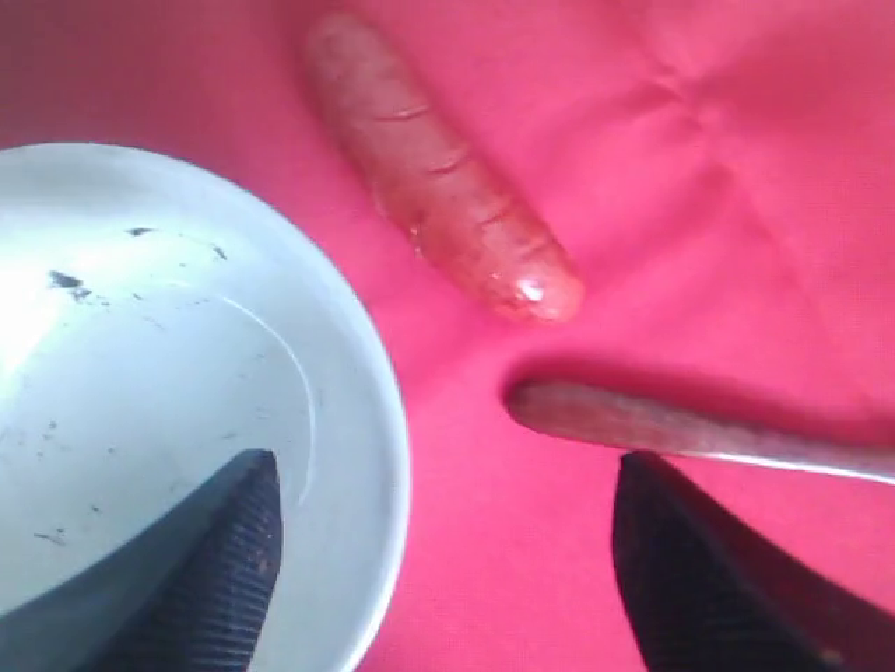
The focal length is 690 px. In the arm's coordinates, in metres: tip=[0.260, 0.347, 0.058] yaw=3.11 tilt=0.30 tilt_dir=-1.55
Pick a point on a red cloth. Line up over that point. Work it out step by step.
Red cloth: at (727, 167)
Going straight down, the gripper lands at: (449, 413)
Gap right in the image: about 0.076 m
Gap up in the image: about 0.070 m
Image right, in the arm's axes = (cos(yaw), sin(yaw)) = (cos(3.11), sin(3.11)) = (-1.000, 0.032)
Image up, in the arm's axes = (-sin(yaw), cos(yaw)) = (-0.032, -1.000)
Move = gap right * image right + gap up * image up = 0.076 * (-1.000, 0.032) + 0.070 * (-0.032, -1.000) = (-0.078, -0.068) m
Goal = tip + move = (0.260, 0.347) + (-0.078, -0.068) = (0.182, 0.279) m
Distance to move = sqrt((-0.078)^2 + (-0.068)^2) = 0.103 m
Lined up before moving (within 0.02 m)? 0.103 >= 0.02, so no
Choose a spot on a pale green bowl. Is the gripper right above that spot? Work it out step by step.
Pale green bowl: at (155, 380)
Going straight down, the gripper lands at: (449, 413)
Gap right in the image: about -0.080 m
Gap up in the image: about 0.007 m
Image right, in the arm's axes = (cos(yaw), sin(yaw)) = (cos(3.11), sin(3.11)) = (-1.000, 0.032)
Image up, in the arm's axes = (-sin(yaw), cos(yaw)) = (-0.032, -1.000)
Move = gap right * image right + gap up * image up = -0.080 * (-1.000, 0.032) + 0.007 * (-0.032, -1.000) = (0.080, -0.010) m
Goal = tip + move = (0.260, 0.347) + (0.080, -0.010) = (0.340, 0.337) m
Distance to move = sqrt(0.080^2 + (-0.010)^2) = 0.081 m
Lined up (within 0.02 m)? 0.081 >= 0.02, so no
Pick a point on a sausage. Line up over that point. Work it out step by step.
Sausage: at (449, 181)
Going straight down, the gripper lands at: (449, 413)
Gap right in the image: about -0.002 m
Gap up in the image: about 0.062 m
Image right, in the arm's axes = (cos(yaw), sin(yaw)) = (cos(3.11), sin(3.11)) = (-1.000, 0.032)
Image up, in the arm's axes = (-sin(yaw), cos(yaw)) = (-0.032, -1.000)
Move = gap right * image right + gap up * image up = -0.002 * (-1.000, 0.032) + 0.062 * (-0.032, -1.000) = (0.000, -0.062) m
Goal = tip + move = (0.260, 0.347) + (0.000, -0.062) = (0.260, 0.285) m
Distance to move = sqrt(0.000^2 + (-0.062)^2) = 0.062 m
Lined up before moving (within 0.02 m)? 0.062 >= 0.02, so no
